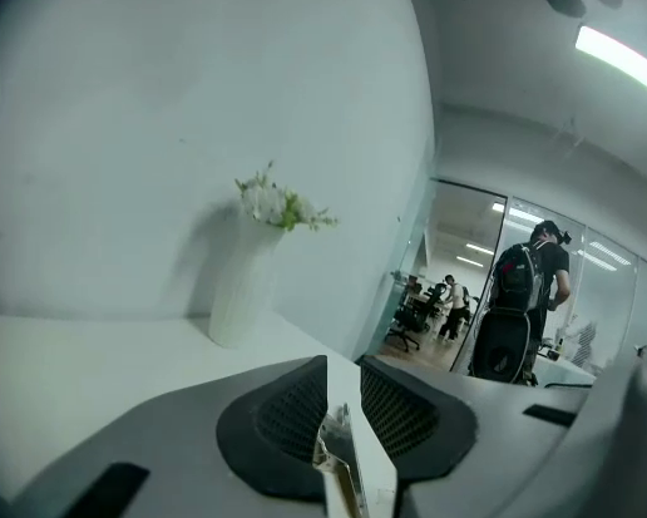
**Check whether the surface at 434,168 lies at a greater depth than the surface at 425,99.**
Yep.

**Estimate how far from the lens the surface at 416,139 is. Tell me briefly.**
Estimated at 45.8in.

**How far does the surface at 383,173 lie from the point of view of this shot? Tell me briefly.**
Around 34.9in.

**Give an estimate of the distance between the surface at 416,139 and the surface at 434,168. Tell me briefly.**
Best guess: 35.9in.

**Tell me the distance between the camera and the surface at 459,269. Tell me briefly.**
Looks like 101.2in.

**Checking: how far is the surface at 478,181 from my camera right now? Tell me briefly.**
Depth: 67.2in.

**How far is the surface at 220,322 from me, looking through this camera? Tell me briefly.**
Around 12.5in.

**Find the distance between the surface at 459,269 and the surface at 383,173. Tell me briefly.**
Roughly 101.5in.

